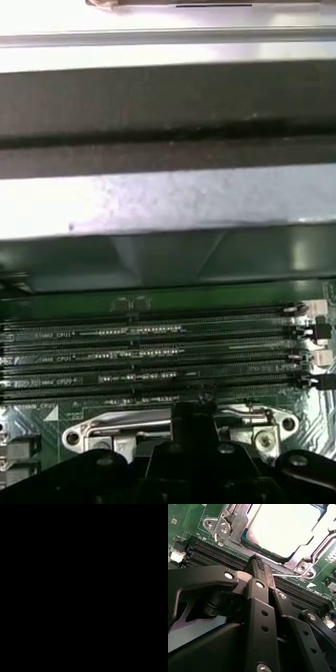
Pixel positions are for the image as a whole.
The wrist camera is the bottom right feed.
In this image, the depth of the spot at <296, 628> is roughly 9.7 cm.
In this image, the depth of the cpu located at <285, 517> is roughly 14.6 cm.
In this image, the depth of the spot at <335, 565> is roughly 17.7 cm.
